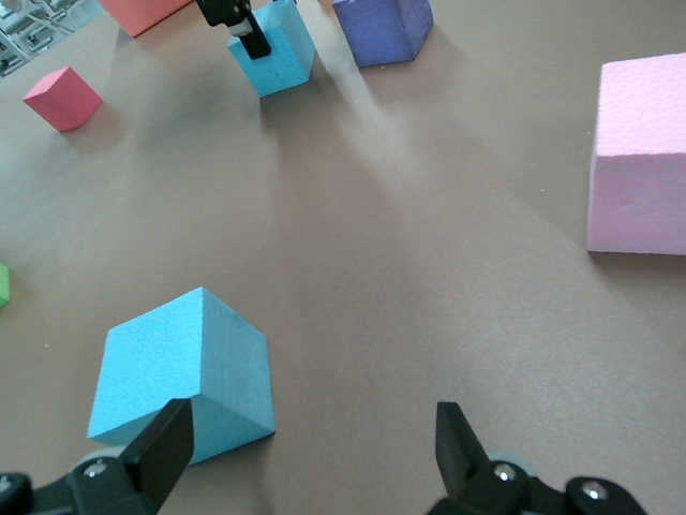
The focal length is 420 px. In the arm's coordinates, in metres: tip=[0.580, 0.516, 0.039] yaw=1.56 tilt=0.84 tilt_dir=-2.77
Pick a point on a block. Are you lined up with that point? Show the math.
Block: at (191, 349)
Going straight down, the gripper lands at: (361, 438)
Error right in the picture ≈ -0.058 m
Error up in the picture ≈ 0.031 m
Picture right, in the arm's axes = (cos(yaw), sin(yaw)) = (cos(1.56), sin(1.56)) = (0.011, 1.000)
Picture up, in the arm's axes = (-sin(yaw), cos(yaw)) = (-1.000, 0.011)
Move = error right · picture right + error up · picture up = -0.058 · (0.011, 1.000) + 0.031 · (-1.000, 0.011) = (-0.032, -0.058) m
Goal = tip + move = (0.580, 0.516) + (-0.032, -0.058) = (0.548, 0.458) m
Length of the move = √((-0.032)² + (-0.058)²) = 0.066 m
Lined up (within 0.02 m)? 0.066 ≥ 0.02, so no
